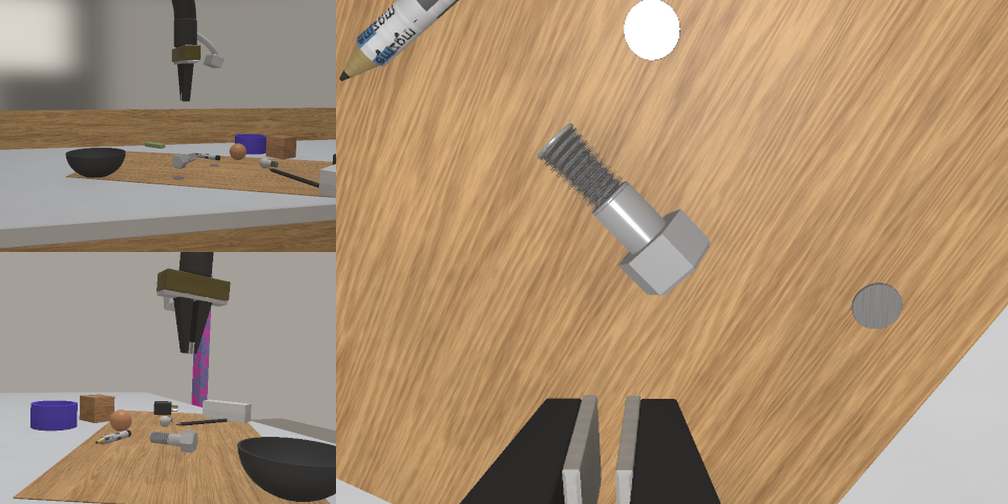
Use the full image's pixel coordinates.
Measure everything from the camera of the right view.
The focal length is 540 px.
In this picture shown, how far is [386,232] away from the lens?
24.5 centimetres

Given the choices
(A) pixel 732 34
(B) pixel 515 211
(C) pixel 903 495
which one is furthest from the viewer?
(C) pixel 903 495

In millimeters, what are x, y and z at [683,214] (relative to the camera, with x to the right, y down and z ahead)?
(5, -15, 219)

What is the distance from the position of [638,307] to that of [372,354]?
0.447ft

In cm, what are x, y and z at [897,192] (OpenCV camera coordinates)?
(9.4, -2.5, 22.9)

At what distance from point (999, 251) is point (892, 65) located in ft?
0.30

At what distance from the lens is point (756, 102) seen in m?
0.22

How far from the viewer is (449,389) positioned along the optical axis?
0.884ft

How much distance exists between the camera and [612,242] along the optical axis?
0.24 meters

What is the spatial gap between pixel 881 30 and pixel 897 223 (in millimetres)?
78

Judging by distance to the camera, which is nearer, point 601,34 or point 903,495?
point 601,34

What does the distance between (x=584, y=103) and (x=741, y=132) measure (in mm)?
66

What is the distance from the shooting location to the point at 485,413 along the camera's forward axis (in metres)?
0.27

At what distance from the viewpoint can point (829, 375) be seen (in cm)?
25.6

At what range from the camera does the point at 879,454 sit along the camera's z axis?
269 mm

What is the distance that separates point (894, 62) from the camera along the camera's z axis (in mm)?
214

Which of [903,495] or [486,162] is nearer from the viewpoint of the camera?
[486,162]

